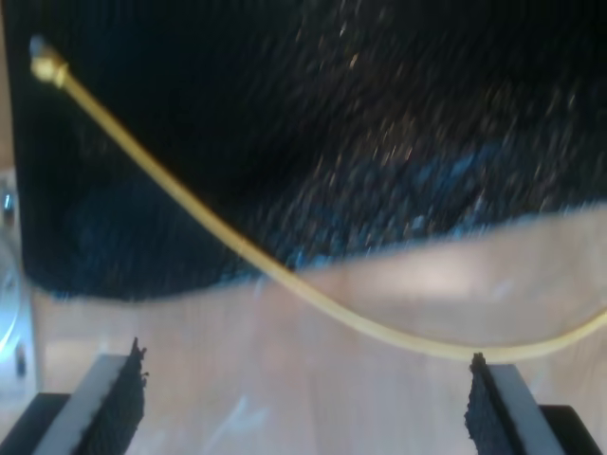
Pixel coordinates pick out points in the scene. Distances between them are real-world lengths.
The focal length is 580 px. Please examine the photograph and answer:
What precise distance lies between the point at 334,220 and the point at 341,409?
118 mm

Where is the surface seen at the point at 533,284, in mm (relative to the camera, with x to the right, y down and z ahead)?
(135, 36, 352)

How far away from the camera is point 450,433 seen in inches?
13.83

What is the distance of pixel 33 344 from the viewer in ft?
1.269

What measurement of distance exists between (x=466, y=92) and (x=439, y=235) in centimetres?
8.9

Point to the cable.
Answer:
(237, 242)

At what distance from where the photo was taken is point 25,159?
0.384 meters

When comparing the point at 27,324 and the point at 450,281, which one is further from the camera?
the point at 27,324

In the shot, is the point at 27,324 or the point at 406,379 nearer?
the point at 406,379

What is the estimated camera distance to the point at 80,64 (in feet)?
1.252

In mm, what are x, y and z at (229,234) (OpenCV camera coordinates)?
(-51, 6, 368)

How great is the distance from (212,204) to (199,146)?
0.125 ft

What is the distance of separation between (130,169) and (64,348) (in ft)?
0.415

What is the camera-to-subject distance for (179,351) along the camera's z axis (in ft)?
1.232

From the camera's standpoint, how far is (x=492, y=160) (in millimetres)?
353

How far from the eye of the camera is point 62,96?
15.04 inches

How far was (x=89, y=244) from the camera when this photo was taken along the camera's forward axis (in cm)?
37.8

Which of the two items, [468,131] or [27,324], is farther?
[27,324]
